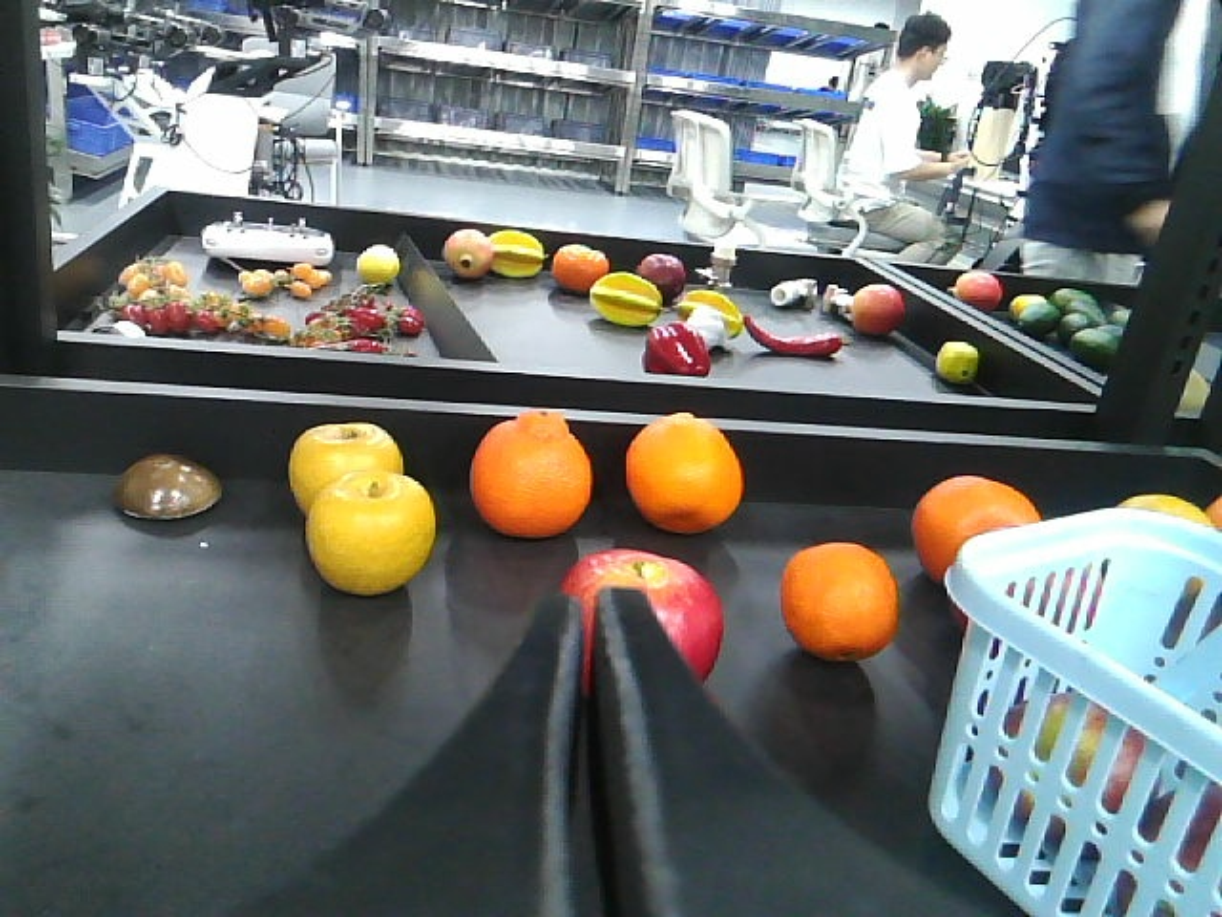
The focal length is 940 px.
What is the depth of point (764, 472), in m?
0.841
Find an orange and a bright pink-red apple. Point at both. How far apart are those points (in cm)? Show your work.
Orange: pixel (684, 472), depth ≈ 73.0 cm
Bright pink-red apple: pixel (875, 314), depth ≈ 142.1 cm
Offset in the image plane ≈ 40.3 cm
Depth offset = 142.1 − 73.0 = 69.1 cm
Distance = √(offset in the image plane² + depth offset²) = √(40.3² + 69.1²) = 80.0 cm
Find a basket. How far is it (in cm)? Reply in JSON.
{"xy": [1104, 679], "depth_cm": 37.7}
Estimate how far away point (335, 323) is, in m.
1.070
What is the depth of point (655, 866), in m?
0.064
